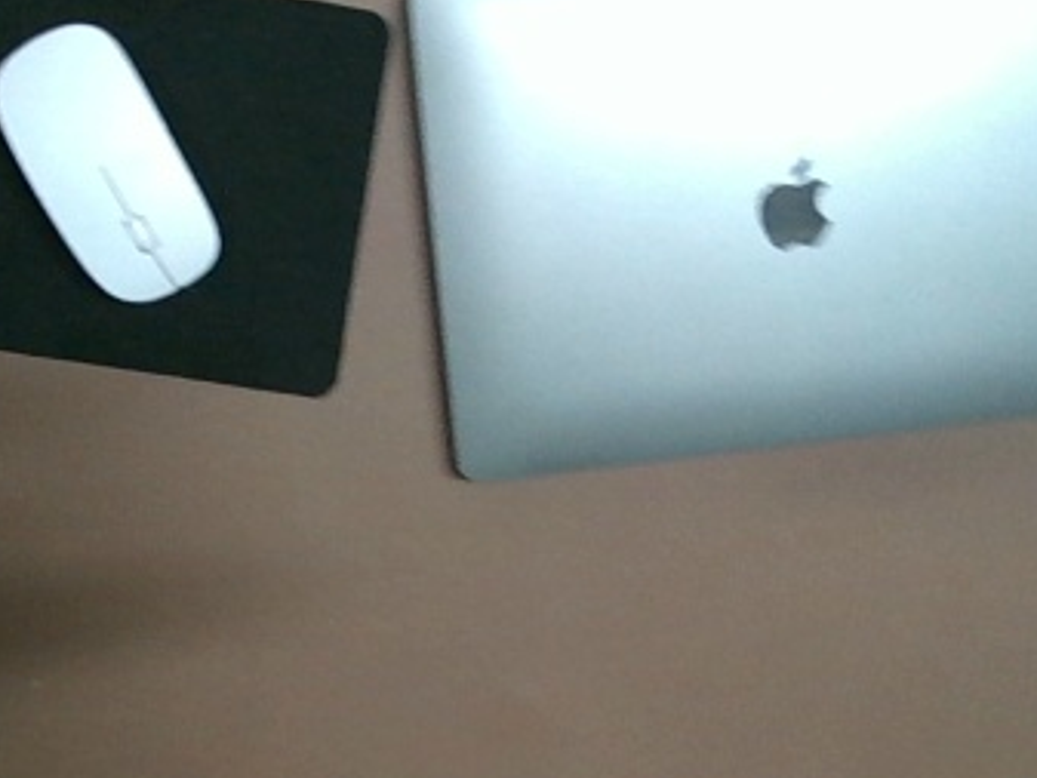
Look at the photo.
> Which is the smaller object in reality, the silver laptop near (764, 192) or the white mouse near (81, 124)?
the white mouse
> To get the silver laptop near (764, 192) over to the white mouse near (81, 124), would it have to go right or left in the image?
left
